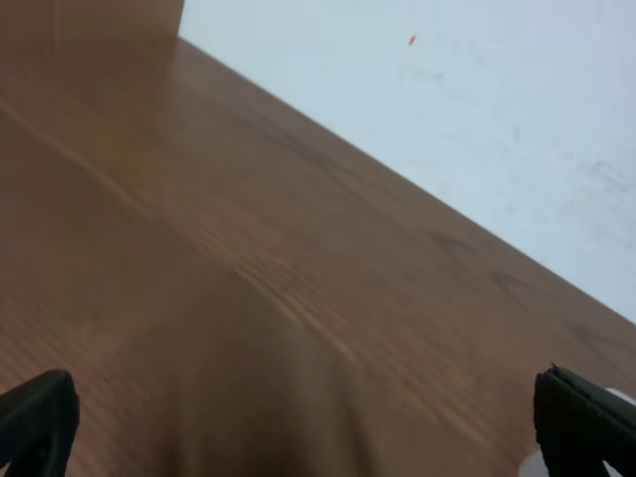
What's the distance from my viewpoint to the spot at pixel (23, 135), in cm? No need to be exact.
40 centimetres, roughly.

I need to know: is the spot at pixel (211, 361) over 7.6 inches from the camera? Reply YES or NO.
YES

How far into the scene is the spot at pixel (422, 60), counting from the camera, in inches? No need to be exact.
Looks like 22 inches.

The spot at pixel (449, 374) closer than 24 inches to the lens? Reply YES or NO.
YES

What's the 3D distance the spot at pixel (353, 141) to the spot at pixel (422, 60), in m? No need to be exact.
Straight line: 0.15 metres.

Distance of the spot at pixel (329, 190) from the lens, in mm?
It's roughly 533 millimetres from the lens.

